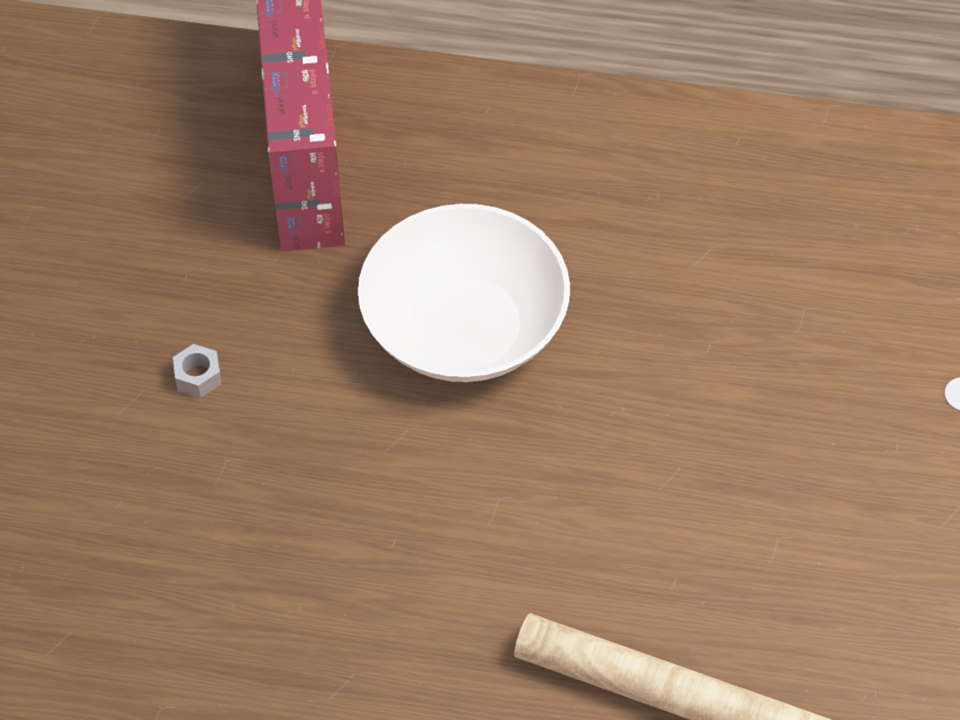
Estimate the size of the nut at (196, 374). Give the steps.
Actual span ≈ 3.2 cm
Edges: (193, 344), (200, 397)
Span in the image = √((200 - 193)² + (397 - 344)²) = 53 px
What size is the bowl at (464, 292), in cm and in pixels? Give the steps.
Actual span ≈ 11.9 cm
Edges: (374, 247), (552, 336)
Span in the image = √((552 - 374)² + (336 - 247)²) = 199 px
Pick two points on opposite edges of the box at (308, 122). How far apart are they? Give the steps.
Actual span ≈ 3.9 cm
Edges: (266, 126), (332, 120)
Span in the image = √((332 - 266)² + (126 - 120)²) = 66 px
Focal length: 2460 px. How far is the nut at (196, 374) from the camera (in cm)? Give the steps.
Distance from the camera = focal length × actual span / span in the image = 2460 × 3.2 / 53 = 148.5 cm
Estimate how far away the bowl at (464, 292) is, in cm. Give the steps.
Distance from the camera = focal length × actual span / span in the image = 2460 × 11.9 / 199 = 147.1 cm
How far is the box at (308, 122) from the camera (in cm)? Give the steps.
Distance from the camera = focal length × actual span / span in the image = 2460 × 3.9 / 66 = 145.4 cm
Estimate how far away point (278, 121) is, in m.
1.431
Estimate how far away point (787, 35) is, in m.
2.452
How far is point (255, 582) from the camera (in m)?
1.374
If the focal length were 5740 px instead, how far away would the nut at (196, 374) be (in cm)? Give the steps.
Distance from the camera = focal length × actual span / span in the image = 5740 × 3.2 / 53 = 346.6 cm
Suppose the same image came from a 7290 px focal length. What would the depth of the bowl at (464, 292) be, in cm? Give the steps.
Distance from the camera = focal length × actual span / span in the image = 7290 × 11.9 / 199 = 435.9 cm
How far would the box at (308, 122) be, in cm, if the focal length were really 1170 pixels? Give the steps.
Distance from the camera = focal length × actual span / span in the image = 1170 × 3.9 / 66 = 69.1 cm
